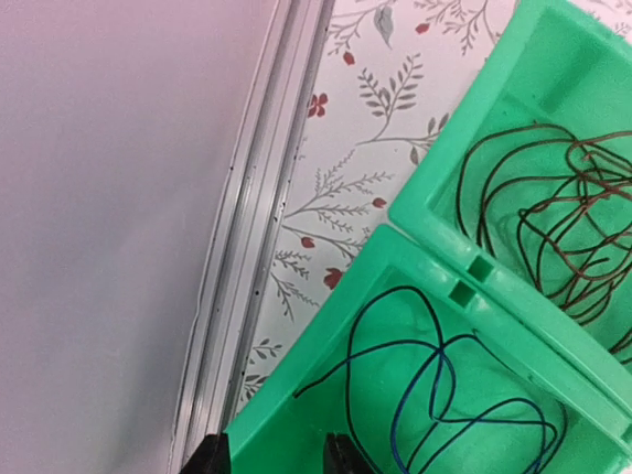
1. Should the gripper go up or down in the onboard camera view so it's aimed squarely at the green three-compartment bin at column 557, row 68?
up
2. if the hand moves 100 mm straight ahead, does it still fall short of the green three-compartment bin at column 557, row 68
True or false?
false
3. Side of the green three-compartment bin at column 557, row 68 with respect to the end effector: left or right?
right
